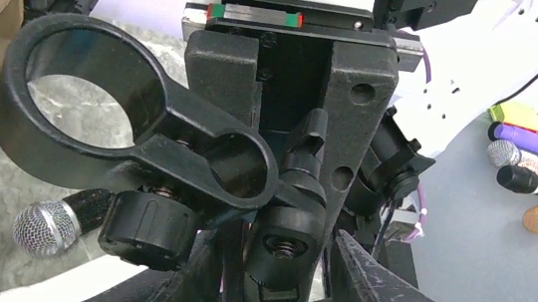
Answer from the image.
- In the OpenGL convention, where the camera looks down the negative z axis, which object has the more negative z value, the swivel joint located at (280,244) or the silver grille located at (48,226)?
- The silver grille.
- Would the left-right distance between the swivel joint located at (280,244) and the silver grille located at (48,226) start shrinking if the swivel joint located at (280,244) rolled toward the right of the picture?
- No.
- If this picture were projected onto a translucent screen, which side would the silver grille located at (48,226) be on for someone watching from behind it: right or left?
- Right.
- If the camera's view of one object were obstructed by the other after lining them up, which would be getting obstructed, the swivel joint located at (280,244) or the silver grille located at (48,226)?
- The silver grille.
